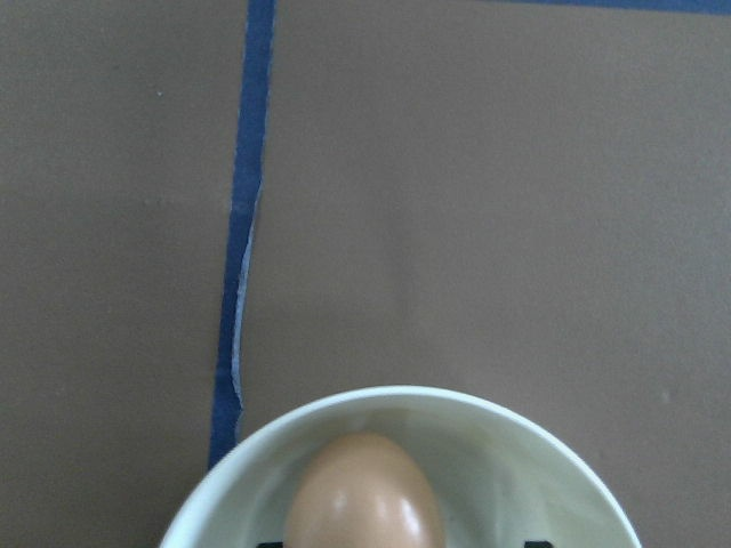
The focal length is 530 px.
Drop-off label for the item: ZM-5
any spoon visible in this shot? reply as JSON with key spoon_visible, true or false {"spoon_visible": false}
From the camera, how far is the bowl at pixel (x=513, y=457)? No need to be exact. Say it as you would aloud. Six inches
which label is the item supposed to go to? The item should go to ZM-5.
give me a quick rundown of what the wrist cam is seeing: A white bowl sits at the bottom of the frame with a brownish egg-shaped object inside it. The surface around it is plain brown with blue strips running along it, one down the left and one across the top right. Small dark tips poke in at the bottom edge, probably the gripper.
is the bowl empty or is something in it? something in it
